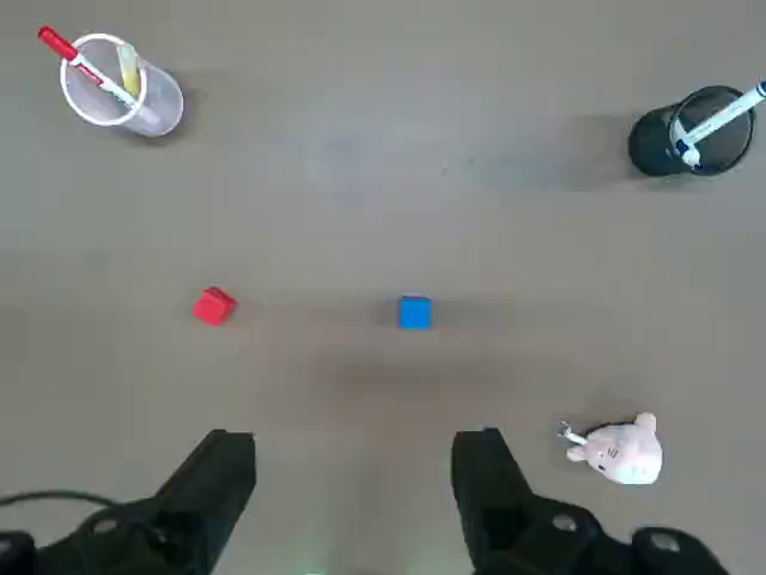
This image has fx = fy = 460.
I'm about to grab the blue magnetic block near 413,306. How wide is it? Report lengths in mm. A rough figure will do.

39 mm

Compared to 63 mm, is the red block near 213,306 wider?

Nope

